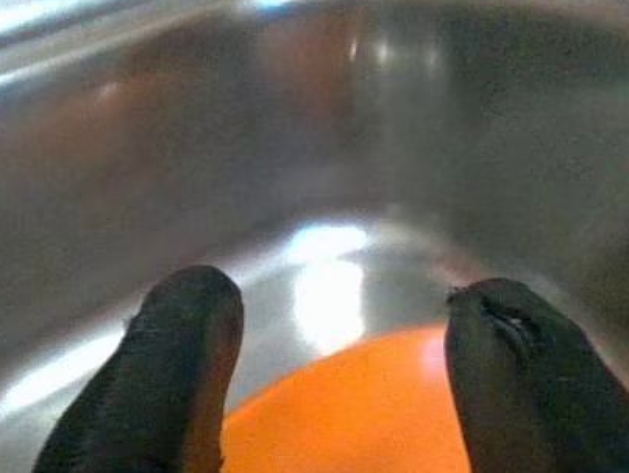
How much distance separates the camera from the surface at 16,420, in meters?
0.287 m
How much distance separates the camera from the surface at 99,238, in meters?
0.297 m
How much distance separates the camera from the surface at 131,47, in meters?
0.278 m
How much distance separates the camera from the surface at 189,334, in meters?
0.076 m
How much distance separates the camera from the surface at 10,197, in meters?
0.267 m
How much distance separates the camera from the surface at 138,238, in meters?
0.307 m
